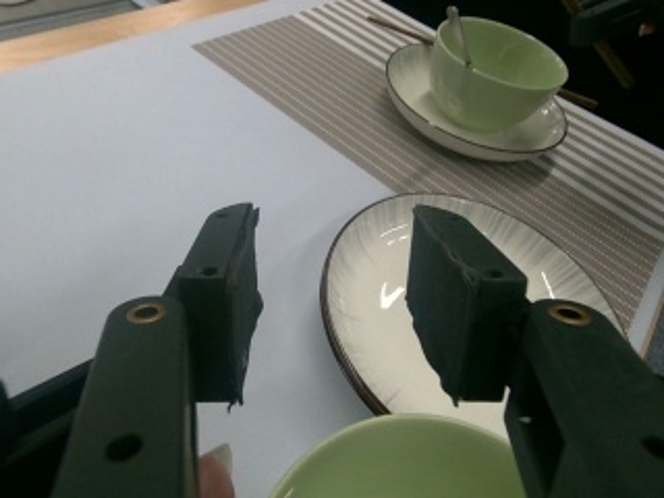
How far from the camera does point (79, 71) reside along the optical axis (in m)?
0.379

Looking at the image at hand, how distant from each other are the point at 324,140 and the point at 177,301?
1.087 feet

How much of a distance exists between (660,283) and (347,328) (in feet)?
0.921

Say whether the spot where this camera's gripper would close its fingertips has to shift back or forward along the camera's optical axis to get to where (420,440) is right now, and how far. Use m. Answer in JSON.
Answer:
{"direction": "forward", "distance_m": 0.052}

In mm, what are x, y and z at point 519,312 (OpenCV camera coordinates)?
(32, 11, 80)

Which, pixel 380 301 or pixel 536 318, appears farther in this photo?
pixel 380 301

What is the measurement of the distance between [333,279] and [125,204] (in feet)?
0.508

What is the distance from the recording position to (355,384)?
0.213m

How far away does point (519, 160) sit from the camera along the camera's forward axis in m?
0.401

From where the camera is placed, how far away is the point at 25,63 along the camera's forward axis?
0.394m

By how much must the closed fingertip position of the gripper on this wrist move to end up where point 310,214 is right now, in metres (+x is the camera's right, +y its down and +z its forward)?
(-0.014, -0.020, 0.223)

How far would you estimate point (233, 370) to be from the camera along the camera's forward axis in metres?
0.081

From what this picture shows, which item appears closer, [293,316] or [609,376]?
[609,376]

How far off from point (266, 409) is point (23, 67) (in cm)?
35.6

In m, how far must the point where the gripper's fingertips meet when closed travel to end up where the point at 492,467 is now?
0.113

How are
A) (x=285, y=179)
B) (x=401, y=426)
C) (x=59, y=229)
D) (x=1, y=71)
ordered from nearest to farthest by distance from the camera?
(x=401, y=426), (x=59, y=229), (x=285, y=179), (x=1, y=71)

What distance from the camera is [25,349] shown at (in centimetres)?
22.4

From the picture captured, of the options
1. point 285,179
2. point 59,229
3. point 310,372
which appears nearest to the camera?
point 310,372

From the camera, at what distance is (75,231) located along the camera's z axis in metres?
0.276

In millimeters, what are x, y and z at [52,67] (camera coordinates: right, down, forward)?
(-242, -158, 373)

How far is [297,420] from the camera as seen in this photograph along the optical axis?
235mm

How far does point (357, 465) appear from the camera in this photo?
0.155 m

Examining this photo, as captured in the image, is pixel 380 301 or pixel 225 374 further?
pixel 380 301

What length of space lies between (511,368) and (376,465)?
95 mm

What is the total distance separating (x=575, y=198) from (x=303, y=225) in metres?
0.259

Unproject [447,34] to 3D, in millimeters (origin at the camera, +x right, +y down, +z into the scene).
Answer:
(108, -202, 429)

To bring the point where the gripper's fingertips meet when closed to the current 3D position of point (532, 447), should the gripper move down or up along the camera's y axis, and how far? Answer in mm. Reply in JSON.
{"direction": "down", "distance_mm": 35}
